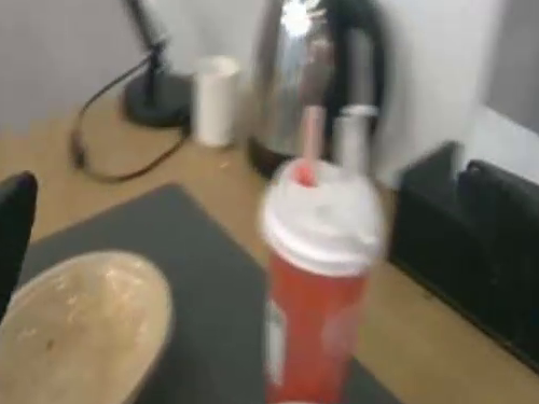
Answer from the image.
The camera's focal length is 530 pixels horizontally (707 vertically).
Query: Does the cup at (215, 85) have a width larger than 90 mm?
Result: no
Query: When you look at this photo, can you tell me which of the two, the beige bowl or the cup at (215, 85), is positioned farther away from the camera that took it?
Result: the cup
